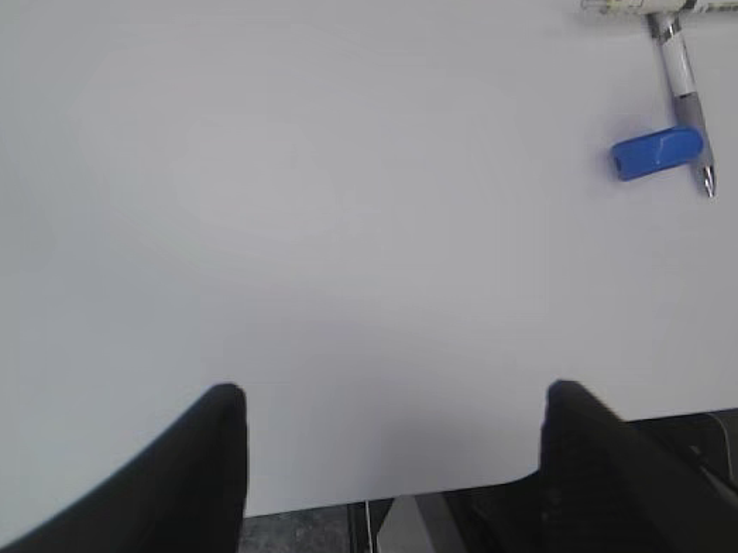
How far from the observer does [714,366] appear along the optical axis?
1.235ft

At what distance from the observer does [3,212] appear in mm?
352

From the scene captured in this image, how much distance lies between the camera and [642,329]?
37.3 cm

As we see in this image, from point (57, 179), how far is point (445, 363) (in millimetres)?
219

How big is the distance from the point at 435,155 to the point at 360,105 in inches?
1.87

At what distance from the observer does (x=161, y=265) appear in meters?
0.36

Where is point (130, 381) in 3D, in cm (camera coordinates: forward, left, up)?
(35.7, 12.0, -5.3)

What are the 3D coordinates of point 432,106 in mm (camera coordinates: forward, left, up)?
(363, -34, 90)

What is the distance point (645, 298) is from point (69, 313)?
0.30m

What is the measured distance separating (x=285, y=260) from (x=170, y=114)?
0.310 feet

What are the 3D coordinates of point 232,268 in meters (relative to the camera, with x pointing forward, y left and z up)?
(0.359, 0.070, 0.004)

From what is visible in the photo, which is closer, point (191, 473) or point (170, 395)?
point (191, 473)

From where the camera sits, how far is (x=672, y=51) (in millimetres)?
363

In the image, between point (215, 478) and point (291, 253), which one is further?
point (291, 253)

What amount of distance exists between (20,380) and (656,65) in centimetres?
36.8

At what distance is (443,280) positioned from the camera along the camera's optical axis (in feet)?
1.20

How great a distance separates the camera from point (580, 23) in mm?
368

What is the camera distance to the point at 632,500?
0.275 ft

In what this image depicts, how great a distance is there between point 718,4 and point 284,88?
230 millimetres

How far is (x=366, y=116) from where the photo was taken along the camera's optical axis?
361 mm
